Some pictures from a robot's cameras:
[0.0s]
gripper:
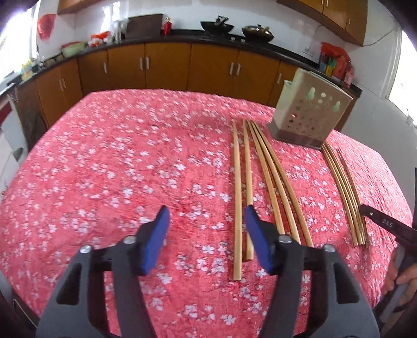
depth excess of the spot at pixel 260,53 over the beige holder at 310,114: 77.3cm
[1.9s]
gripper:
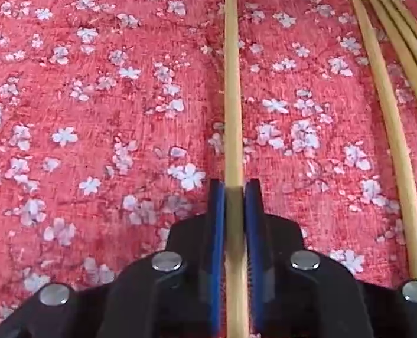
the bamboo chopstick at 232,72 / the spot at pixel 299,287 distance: 10.6cm
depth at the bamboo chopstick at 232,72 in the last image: 15.3cm
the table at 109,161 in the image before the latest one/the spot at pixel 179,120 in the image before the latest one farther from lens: The spot at pixel 179,120 in the image before the latest one
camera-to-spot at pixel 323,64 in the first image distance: 122.6cm
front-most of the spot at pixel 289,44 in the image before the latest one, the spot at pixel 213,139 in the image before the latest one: The spot at pixel 213,139 in the image before the latest one
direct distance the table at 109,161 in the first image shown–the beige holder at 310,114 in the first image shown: 33.1cm
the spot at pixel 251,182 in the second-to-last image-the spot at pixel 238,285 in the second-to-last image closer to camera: The spot at pixel 238,285 in the second-to-last image
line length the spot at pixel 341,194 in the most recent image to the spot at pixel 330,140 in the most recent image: 2.5cm
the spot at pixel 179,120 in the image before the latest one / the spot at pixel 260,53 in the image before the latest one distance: 122.0cm
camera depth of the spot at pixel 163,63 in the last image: 16.7cm
